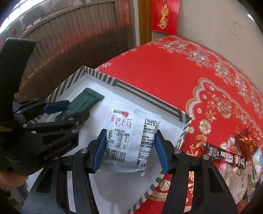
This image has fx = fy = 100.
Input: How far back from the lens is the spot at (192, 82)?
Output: 192 millimetres
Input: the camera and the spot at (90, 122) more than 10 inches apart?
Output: no
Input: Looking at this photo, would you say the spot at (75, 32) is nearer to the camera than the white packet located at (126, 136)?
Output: no
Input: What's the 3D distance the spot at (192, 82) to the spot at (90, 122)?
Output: 224 millimetres
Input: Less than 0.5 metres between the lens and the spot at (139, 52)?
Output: yes
